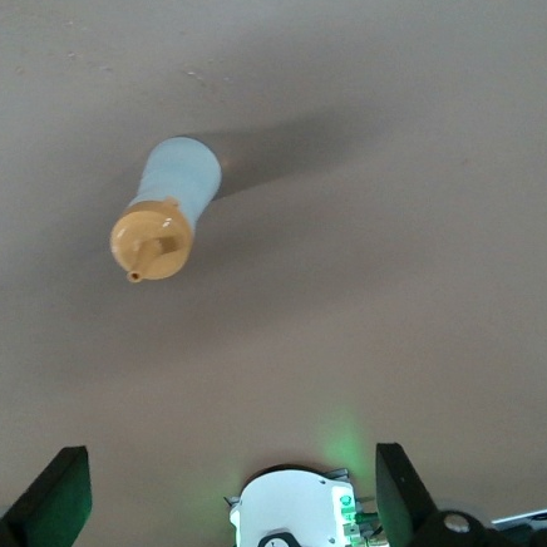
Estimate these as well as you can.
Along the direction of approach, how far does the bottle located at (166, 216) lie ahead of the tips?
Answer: Roughly 17.1 centimetres.
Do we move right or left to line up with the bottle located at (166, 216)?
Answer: Left, as far as I can tell.
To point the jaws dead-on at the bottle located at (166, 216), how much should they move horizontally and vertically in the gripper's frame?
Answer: It's 5.4 centimetres to the left and 7.9 centimetres up.
